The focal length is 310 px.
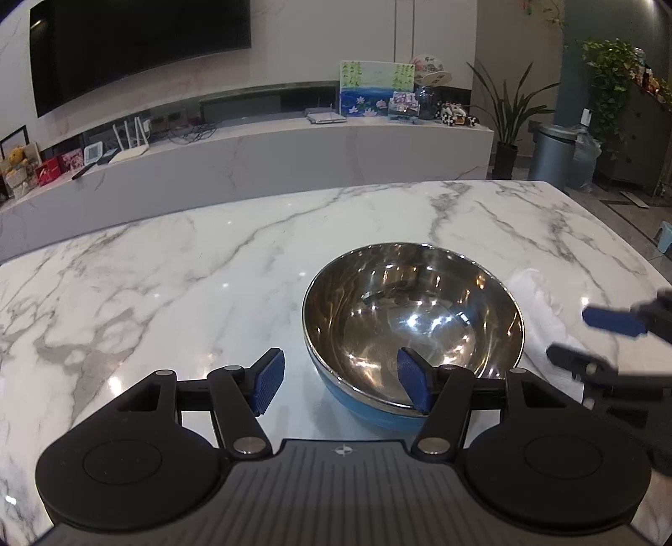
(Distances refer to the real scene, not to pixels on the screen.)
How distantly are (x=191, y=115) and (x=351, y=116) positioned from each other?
75.7 cm

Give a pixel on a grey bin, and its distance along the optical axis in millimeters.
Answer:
(550, 156), 1306 millimeters

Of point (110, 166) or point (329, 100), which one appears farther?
point (329, 100)

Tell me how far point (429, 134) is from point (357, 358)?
1367 mm

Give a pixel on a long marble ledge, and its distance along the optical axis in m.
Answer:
(261,156), 1.183 m

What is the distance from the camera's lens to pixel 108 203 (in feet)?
3.548

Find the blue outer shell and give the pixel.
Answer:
[378, 413]

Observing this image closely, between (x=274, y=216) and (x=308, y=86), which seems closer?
(x=274, y=216)

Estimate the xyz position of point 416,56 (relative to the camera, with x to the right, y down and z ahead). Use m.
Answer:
(0.370, -1.099, 1.226)

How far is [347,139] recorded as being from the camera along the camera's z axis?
1.224 meters

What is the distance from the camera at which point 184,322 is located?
0.793ft

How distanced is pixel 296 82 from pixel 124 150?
2.802 feet

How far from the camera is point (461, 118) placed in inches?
51.65

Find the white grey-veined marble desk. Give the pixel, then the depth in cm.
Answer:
(168, 286), 27.8 cm

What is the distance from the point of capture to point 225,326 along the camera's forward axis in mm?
240

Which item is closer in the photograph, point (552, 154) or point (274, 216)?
point (274, 216)

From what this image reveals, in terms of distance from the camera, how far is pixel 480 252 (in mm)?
322

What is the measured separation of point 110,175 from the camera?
3.337ft

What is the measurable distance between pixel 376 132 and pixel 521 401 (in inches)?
52.66

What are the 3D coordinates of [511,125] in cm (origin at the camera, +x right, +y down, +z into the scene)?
(90.5, -82.7, 134.9)

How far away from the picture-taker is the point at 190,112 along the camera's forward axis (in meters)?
1.183

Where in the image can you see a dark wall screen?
[139, 46]
